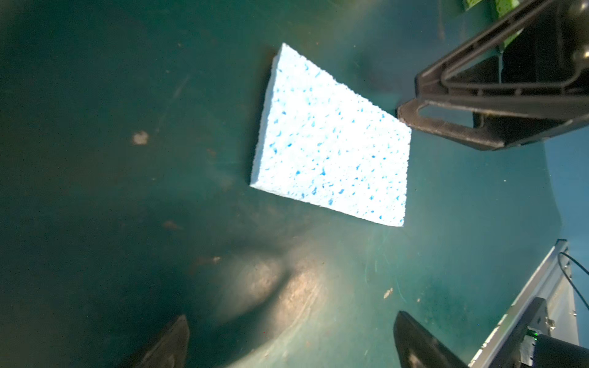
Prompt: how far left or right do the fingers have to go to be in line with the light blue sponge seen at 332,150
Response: In the left-right direction, the light blue sponge seen at 332,150 is displaced from the claw by 2.7 centimetres to the right.

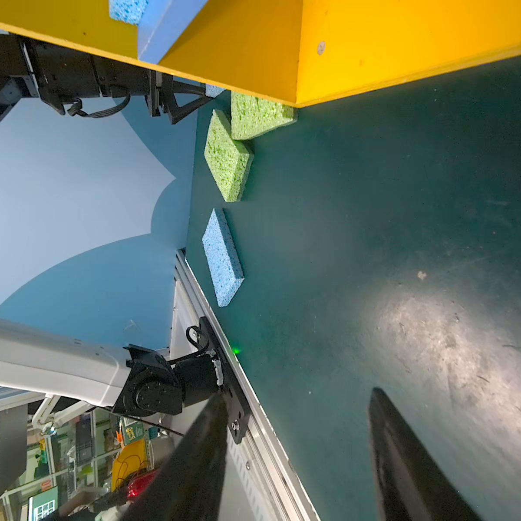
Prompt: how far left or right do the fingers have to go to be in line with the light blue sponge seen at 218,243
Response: In the left-right direction, the light blue sponge seen at 218,243 is displaced from the claw by 10.7 centimetres to the left.

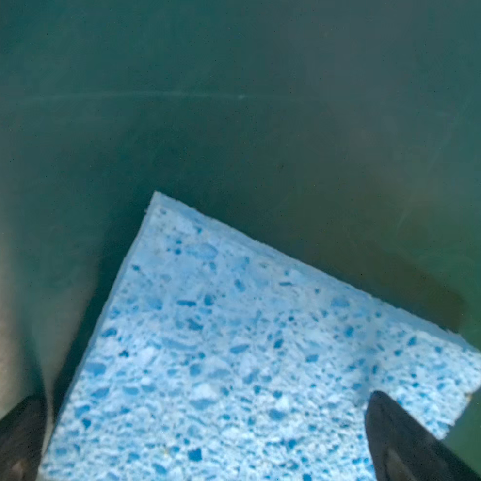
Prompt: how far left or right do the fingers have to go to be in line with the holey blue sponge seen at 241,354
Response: In the left-right direction, the holey blue sponge seen at 241,354 is displaced from the claw by 1.2 centimetres to the right.

